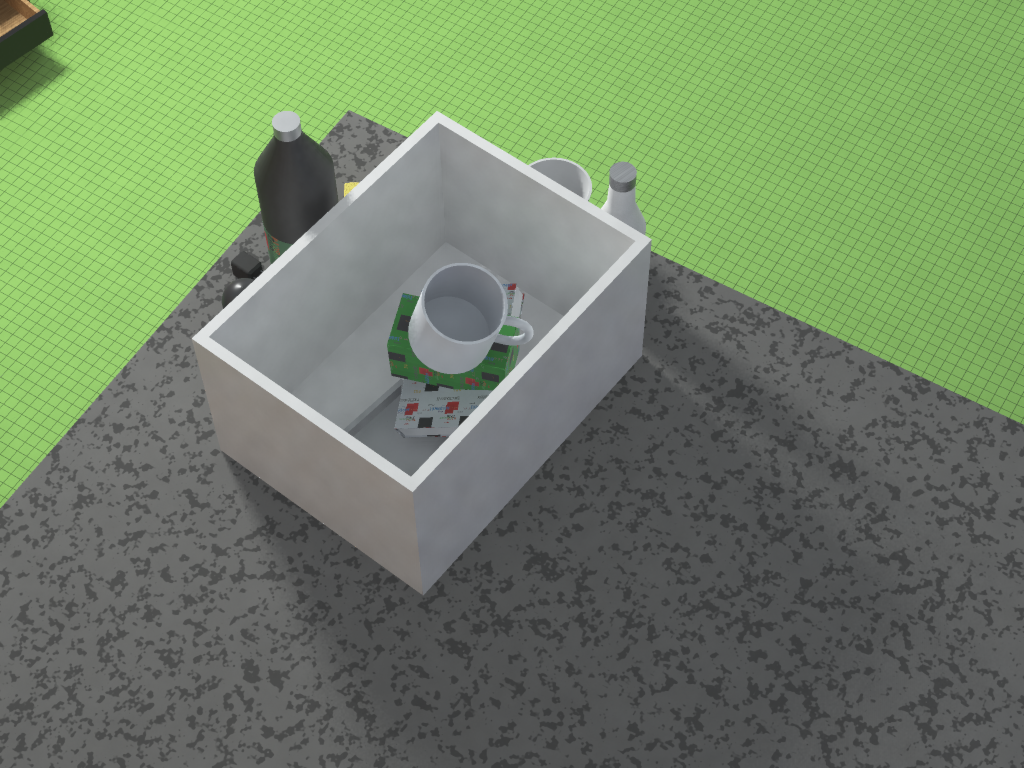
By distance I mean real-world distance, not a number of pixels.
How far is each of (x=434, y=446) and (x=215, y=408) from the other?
0.25m

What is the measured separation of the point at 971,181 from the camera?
3498mm

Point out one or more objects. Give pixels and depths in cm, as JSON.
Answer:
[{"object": "plug", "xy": [246, 266], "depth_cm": 224.2}]

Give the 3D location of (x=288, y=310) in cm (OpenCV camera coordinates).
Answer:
(-24.6, -8.1, 205.9)

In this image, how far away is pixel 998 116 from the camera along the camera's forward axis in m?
3.59

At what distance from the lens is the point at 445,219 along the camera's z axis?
2.25 m

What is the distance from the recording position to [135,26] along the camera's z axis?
12.265 ft

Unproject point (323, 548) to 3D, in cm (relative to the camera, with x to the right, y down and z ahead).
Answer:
(-20.7, 18.1, 205.9)

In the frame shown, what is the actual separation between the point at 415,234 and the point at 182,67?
161.8 cm

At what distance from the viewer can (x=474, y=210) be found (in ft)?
7.20

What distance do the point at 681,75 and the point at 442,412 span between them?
1.73m

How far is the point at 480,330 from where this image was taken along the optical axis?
6.686ft

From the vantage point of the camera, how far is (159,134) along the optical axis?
3.58m

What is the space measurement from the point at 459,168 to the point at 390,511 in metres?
0.45

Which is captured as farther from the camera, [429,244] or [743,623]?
[429,244]

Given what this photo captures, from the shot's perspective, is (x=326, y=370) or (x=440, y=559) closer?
(x=440, y=559)

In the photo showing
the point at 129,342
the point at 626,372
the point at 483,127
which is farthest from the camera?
the point at 483,127

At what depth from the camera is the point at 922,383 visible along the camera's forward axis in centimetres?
217.4
